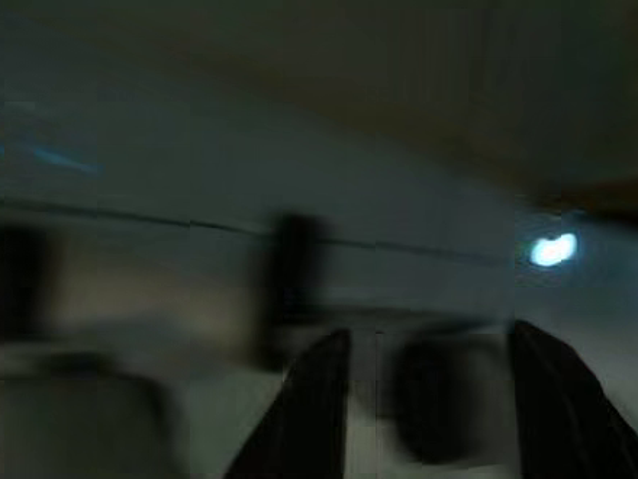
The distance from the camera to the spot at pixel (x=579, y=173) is 34 in.
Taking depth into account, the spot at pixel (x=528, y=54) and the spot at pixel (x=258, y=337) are 21 in apart.
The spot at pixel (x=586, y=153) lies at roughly 34 in from the camera.
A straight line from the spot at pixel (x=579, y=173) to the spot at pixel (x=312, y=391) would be 34 in long.
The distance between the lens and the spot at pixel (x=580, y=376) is 3 in.
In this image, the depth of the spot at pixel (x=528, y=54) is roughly 31 in.
